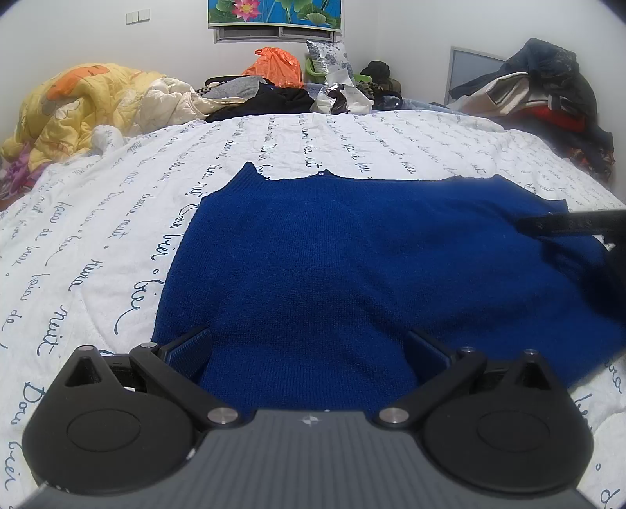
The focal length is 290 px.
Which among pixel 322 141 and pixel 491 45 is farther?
pixel 491 45

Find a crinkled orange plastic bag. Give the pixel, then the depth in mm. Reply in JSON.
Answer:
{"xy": [273, 66], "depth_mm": 1251}

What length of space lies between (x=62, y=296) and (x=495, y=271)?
1.050 feet

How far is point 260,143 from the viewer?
443 mm

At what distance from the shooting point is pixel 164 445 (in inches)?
1.81

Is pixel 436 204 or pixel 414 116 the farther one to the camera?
pixel 414 116

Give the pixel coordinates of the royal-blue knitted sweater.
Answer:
(352, 266)

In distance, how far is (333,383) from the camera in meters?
0.123

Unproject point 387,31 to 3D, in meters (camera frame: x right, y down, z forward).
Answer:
(0.743, -2.257, 2.126)

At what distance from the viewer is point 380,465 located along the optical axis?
1.77 inches

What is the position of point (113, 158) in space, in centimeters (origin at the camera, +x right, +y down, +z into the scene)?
(-33.3, -17.4, 38.5)

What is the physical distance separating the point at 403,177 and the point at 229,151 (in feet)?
0.852

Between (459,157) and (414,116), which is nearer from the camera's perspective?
(459,157)

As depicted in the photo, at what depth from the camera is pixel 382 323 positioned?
0.145m

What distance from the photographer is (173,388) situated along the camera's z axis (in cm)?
6.8

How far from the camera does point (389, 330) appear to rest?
142 mm

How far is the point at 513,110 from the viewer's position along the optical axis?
1198mm

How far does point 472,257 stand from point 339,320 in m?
0.108

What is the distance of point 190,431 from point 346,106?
0.883 m
